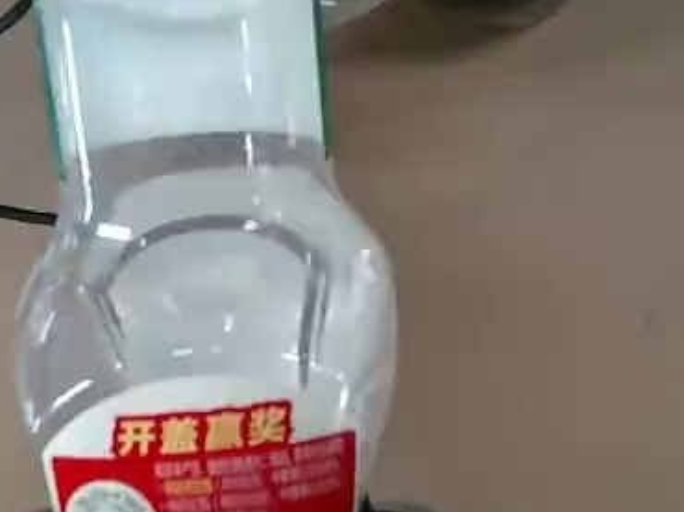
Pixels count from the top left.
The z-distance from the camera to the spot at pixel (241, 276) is 0.094 metres.
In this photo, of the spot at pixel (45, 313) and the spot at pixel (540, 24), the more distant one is the spot at pixel (540, 24).
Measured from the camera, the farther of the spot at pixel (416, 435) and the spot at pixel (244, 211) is the spot at pixel (416, 435).
